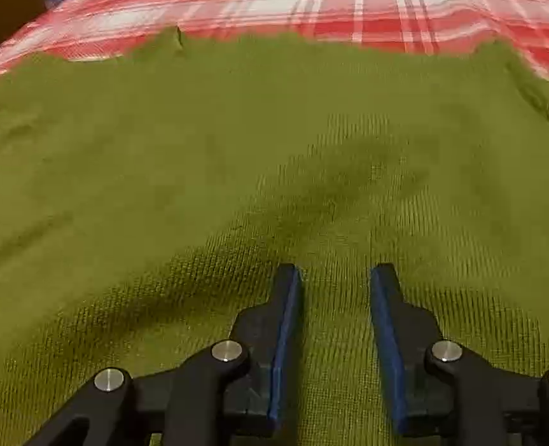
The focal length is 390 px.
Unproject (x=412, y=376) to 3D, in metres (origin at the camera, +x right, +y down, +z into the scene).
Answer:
(0.027, 0.033, 0.073)

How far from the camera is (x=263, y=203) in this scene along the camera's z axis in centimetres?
13.2

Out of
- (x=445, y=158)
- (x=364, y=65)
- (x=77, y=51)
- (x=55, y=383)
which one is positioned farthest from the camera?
(x=77, y=51)

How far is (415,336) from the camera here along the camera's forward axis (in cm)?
8.4

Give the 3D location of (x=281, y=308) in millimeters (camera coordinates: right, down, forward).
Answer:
(1, 21, 97)

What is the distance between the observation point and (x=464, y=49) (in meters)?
0.223

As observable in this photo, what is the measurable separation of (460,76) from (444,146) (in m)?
0.065

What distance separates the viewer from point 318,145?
15.0 centimetres

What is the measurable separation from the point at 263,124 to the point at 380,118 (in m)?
0.053

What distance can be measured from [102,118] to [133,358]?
0.500 feet

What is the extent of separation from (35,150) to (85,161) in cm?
4.5

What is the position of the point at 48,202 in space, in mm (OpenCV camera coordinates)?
(-104, -6, 157)

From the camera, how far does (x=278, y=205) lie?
13.1cm

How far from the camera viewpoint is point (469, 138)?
13.8 cm

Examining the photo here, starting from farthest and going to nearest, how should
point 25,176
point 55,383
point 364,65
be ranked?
point 364,65, point 25,176, point 55,383

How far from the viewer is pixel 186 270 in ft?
0.391

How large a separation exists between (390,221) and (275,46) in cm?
17.5

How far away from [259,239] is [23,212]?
115 millimetres

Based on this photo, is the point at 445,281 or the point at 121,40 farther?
the point at 121,40

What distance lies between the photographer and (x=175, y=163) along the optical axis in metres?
0.166

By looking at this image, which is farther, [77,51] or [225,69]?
[77,51]

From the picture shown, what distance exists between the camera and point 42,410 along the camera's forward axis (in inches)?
3.70

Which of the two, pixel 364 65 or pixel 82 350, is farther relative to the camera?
pixel 364 65
